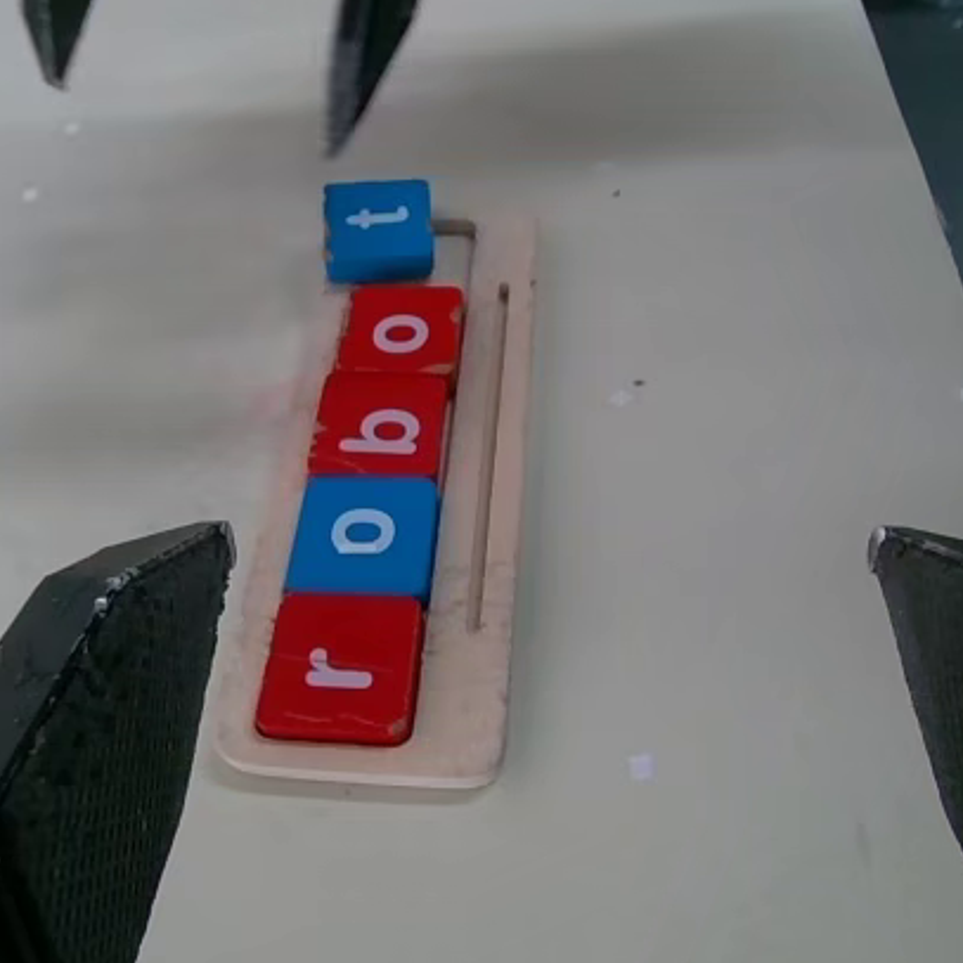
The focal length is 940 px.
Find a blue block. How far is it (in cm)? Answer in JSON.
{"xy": [382, 240], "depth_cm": 25.1}
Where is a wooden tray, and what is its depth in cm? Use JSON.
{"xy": [455, 748], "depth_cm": 18.4}
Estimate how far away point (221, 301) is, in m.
0.259
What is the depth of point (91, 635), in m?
0.071
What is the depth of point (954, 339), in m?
0.241
